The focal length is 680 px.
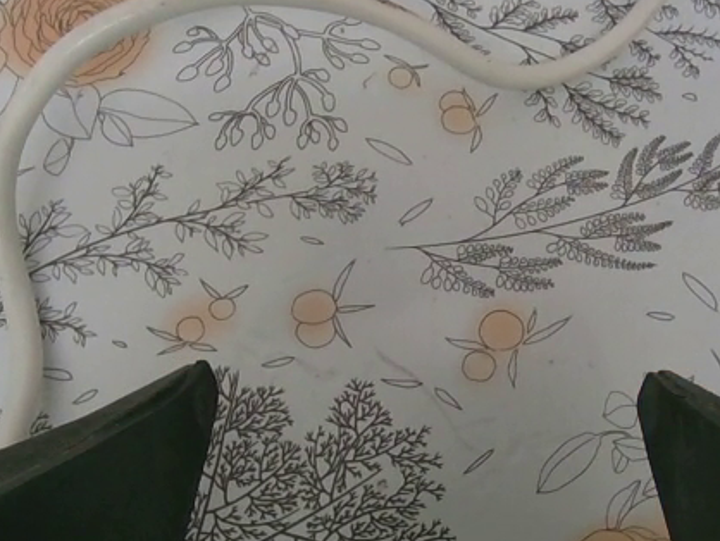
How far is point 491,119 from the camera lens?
188 millimetres

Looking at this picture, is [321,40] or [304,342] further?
[321,40]

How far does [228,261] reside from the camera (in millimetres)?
176

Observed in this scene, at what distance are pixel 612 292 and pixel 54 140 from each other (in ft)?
0.497

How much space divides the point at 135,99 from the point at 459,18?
9.3 centimetres

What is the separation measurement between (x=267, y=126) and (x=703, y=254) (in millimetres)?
123

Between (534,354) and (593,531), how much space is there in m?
0.045

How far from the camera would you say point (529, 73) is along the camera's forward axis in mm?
191

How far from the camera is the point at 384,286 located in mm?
174

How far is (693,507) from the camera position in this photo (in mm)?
112

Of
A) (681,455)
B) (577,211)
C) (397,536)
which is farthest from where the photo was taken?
(577,211)

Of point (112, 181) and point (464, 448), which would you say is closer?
point (464, 448)

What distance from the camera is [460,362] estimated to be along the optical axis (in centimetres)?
16.8

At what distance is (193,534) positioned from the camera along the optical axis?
0.515ft

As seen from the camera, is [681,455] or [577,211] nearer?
[681,455]

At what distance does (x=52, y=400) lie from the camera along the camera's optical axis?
0.547 feet

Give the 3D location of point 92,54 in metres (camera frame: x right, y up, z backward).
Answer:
(-0.071, 0.058, -0.192)

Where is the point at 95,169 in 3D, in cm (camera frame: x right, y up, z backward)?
(-6.8, 2.6, -18.4)

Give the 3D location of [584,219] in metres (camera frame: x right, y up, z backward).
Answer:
(0.061, 0.014, -0.179)

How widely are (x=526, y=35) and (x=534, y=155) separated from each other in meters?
0.039

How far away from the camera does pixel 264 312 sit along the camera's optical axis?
0.172 meters

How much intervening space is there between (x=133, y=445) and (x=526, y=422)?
93mm

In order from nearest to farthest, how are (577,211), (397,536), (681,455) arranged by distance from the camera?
(681,455), (397,536), (577,211)
